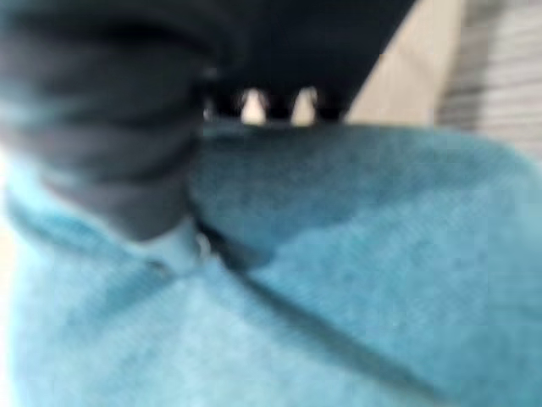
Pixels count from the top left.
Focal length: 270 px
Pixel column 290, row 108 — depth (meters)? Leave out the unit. 0.110
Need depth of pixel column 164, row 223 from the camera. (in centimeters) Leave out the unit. 7.9
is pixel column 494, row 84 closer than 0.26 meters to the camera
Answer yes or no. no
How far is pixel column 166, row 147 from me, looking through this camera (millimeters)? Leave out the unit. 60
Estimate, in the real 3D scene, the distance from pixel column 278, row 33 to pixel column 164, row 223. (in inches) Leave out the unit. 2.3
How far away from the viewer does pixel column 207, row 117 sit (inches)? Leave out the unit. 4.4
